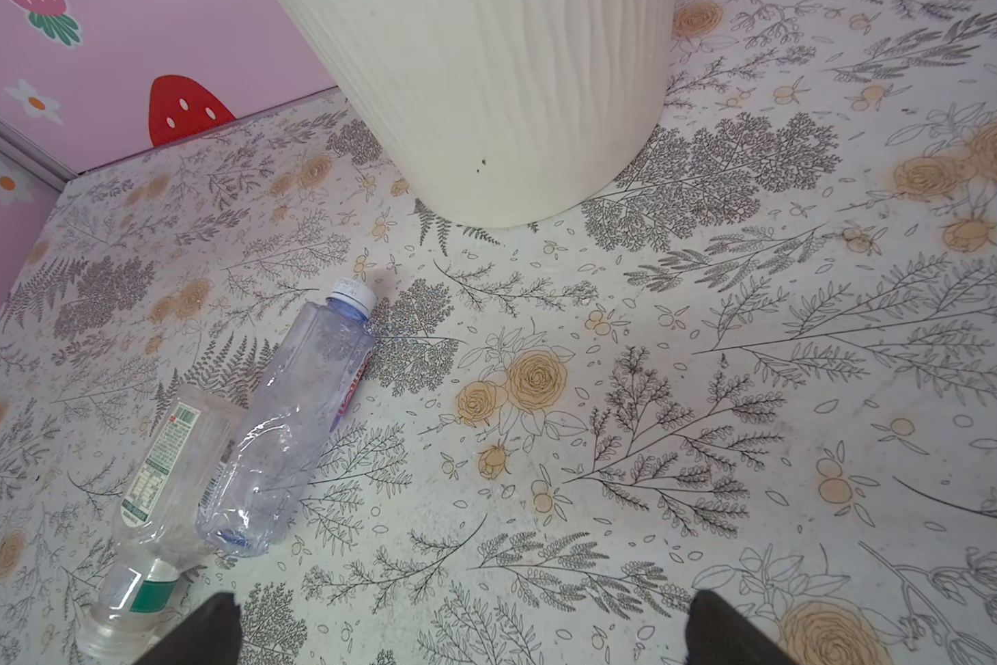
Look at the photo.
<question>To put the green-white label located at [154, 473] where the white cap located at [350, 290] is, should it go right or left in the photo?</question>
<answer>right</answer>
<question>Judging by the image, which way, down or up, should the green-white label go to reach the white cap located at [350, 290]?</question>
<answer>up</answer>
